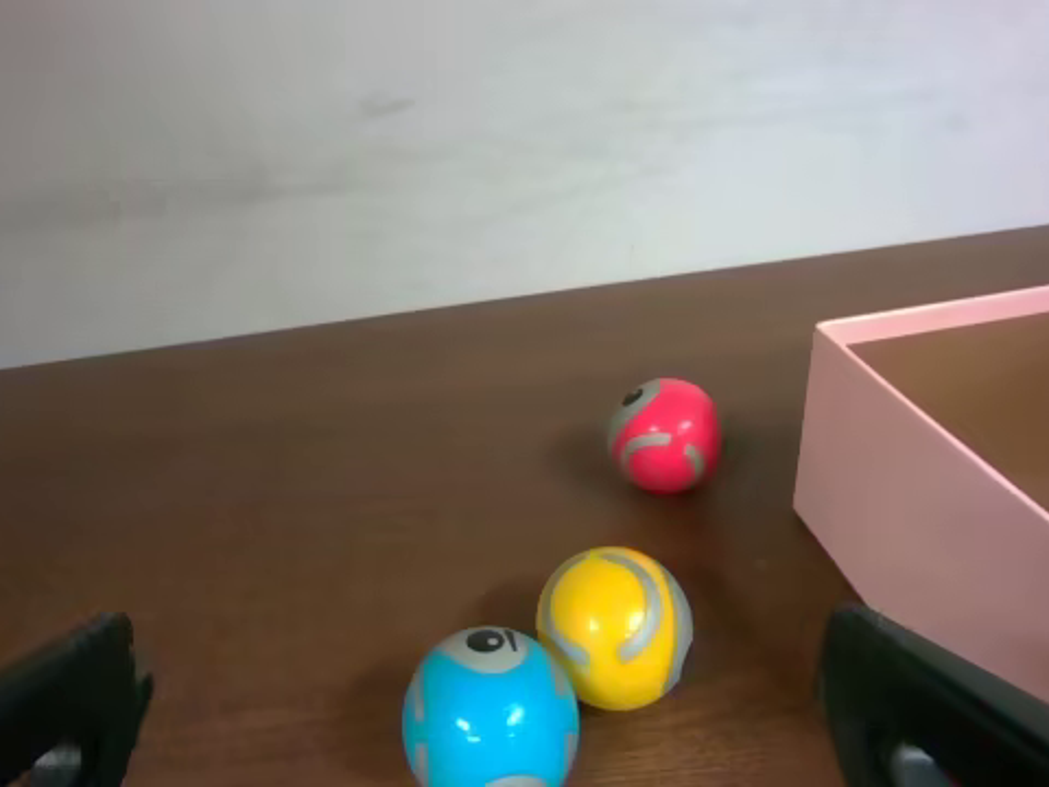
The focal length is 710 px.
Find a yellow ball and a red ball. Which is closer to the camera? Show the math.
Yellow ball: pixel (613, 604), depth ≈ 25.0 cm
Red ball: pixel (663, 436), depth ≈ 34.8 cm
Comparison: 25.0 < 34.8
Closer to the camera: yellow ball
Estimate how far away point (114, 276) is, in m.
0.596
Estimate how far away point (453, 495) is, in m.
0.400
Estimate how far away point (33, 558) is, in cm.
39.9
